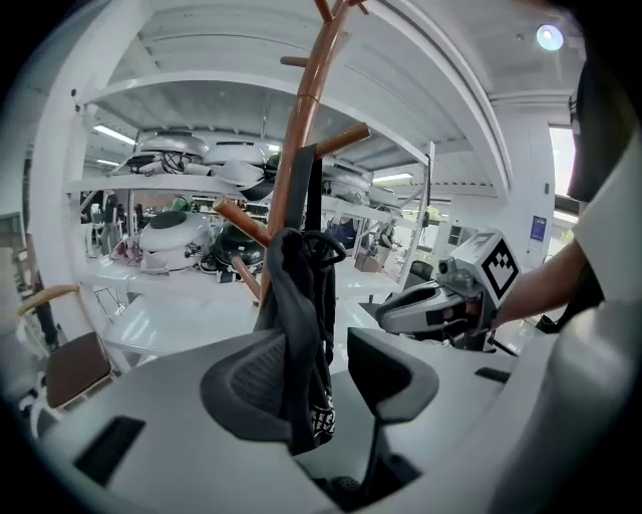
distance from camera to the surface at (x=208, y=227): 30.6 inches
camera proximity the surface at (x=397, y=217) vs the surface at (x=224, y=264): The surface at (x=224, y=264)
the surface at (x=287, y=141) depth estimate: 6.7 inches
